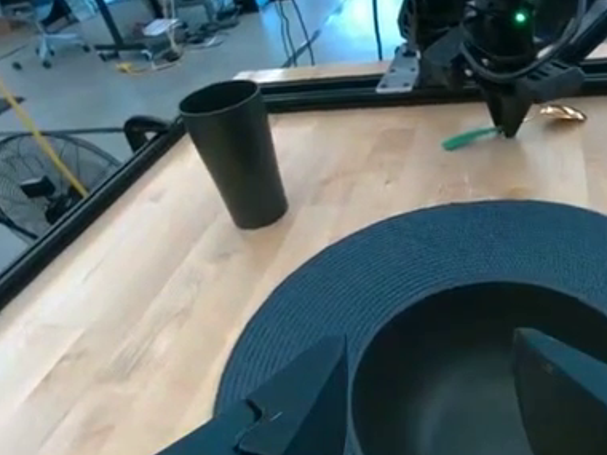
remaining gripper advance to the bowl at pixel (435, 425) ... 155 mm.
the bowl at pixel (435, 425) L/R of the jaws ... Right.
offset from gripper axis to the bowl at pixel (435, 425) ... Right by 23 mm, then down by 140 mm.
